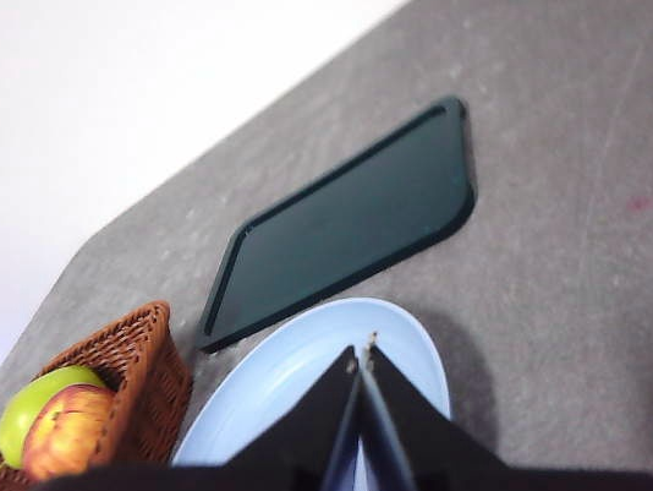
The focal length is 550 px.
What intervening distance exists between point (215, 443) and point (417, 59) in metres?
0.414

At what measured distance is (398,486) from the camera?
0.084 meters

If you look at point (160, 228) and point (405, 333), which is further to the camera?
point (160, 228)

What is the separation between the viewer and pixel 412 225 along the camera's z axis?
0.363m

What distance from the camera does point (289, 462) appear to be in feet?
0.260

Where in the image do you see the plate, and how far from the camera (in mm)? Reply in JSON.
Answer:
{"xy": [281, 387], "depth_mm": 337}

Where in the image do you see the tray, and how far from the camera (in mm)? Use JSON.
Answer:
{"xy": [346, 223], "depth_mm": 425}

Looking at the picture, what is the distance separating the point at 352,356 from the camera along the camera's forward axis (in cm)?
12.1

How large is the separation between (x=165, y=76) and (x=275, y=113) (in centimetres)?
18.3

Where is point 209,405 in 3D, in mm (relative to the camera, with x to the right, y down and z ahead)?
(-71, 98, 341)

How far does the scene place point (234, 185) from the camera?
69.9 centimetres

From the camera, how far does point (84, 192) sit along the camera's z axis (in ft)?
3.306

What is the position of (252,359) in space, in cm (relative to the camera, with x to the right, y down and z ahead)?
(-4.6, 7.1, 34.6)

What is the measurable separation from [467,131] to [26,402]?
1.296 ft

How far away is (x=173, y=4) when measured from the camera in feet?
2.503

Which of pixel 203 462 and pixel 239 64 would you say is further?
pixel 239 64

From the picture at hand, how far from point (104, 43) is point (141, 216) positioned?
0.861 feet

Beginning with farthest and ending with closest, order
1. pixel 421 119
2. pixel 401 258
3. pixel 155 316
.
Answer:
pixel 421 119 → pixel 155 316 → pixel 401 258

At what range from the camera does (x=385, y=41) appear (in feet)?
2.186
